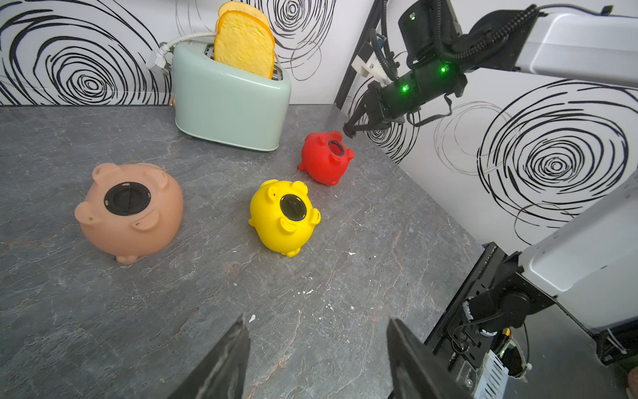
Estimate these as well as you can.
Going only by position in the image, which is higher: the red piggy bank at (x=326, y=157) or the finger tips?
The red piggy bank at (x=326, y=157)

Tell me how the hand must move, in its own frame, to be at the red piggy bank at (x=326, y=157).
Right: 22 millimetres; down: 53 millimetres; forward: 419 millimetres

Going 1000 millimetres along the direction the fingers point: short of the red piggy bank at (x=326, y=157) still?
No

